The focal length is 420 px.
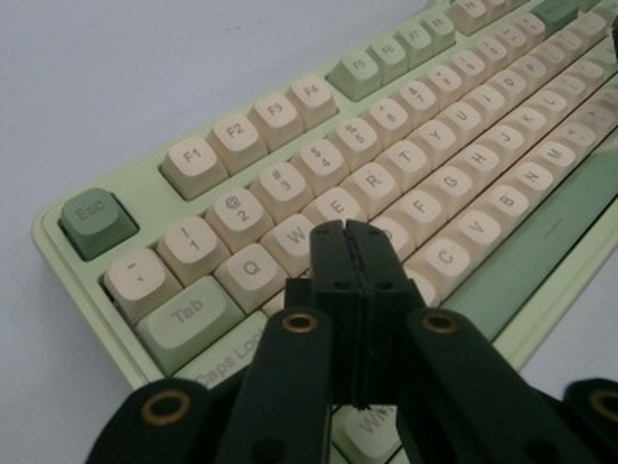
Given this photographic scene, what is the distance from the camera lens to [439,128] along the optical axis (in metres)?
0.174

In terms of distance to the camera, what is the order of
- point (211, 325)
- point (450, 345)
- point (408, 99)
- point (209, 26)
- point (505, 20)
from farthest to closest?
1. point (209, 26)
2. point (505, 20)
3. point (408, 99)
4. point (211, 325)
5. point (450, 345)

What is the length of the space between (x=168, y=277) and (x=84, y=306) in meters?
0.027

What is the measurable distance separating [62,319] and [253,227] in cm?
7.9

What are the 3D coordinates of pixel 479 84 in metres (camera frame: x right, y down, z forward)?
(0.080, -0.069, 0.198)

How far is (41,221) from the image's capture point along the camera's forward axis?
0.137 metres

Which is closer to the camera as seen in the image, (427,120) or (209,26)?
(427,120)

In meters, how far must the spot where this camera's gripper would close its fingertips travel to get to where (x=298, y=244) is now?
0.028

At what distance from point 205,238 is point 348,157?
0.064 m

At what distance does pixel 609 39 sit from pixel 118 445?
0.940ft

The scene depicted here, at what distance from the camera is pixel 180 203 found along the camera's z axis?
0.479 feet

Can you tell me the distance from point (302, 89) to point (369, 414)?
12.2 centimetres

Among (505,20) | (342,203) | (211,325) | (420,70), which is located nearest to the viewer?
(211,325)

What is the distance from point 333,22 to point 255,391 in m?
0.265

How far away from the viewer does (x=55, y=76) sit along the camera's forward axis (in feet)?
0.723

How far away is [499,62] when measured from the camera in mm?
202

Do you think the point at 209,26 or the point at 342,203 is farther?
the point at 209,26

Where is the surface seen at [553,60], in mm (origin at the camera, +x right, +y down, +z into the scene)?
(122, -85, 210)

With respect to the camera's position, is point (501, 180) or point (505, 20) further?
point (505, 20)

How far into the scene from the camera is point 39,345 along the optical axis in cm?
14.3

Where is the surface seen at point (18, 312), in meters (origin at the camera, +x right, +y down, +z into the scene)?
(-0.106, 0.029, 0.149)

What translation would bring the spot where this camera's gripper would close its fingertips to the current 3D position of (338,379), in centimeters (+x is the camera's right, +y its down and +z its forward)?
(-0.2, 2.1, -3.5)

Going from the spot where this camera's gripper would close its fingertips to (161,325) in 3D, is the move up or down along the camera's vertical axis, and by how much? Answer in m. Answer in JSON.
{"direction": "down", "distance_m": 0.020}

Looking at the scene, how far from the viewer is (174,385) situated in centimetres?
6.1

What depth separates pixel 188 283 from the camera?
0.131m

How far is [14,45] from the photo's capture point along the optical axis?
233 mm

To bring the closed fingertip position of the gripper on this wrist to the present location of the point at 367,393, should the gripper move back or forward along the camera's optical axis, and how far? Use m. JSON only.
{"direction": "back", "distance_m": 0.035}
